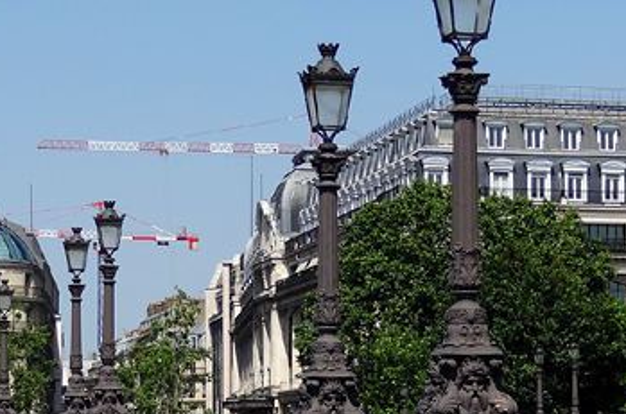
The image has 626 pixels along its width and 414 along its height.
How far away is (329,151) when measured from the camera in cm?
2175

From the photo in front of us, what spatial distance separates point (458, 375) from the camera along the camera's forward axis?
14.5 m

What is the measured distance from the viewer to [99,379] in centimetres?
3873

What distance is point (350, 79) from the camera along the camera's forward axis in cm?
2160

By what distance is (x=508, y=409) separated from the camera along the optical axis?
14.3 meters

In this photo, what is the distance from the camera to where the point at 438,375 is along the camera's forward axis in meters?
14.7

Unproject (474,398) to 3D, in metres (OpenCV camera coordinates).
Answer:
(1.00, 1.19, 14.34)

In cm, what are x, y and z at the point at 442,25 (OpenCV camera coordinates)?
(87, -122, 1559)

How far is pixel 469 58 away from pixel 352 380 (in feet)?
20.9

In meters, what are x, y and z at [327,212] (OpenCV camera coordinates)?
(0.13, 0.05, 21.61)

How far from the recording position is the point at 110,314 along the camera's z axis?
4138cm

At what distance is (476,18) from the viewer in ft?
51.0

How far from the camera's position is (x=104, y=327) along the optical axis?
135 ft

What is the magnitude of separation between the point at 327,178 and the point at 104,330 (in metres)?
19.6

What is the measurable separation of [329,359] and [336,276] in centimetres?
97
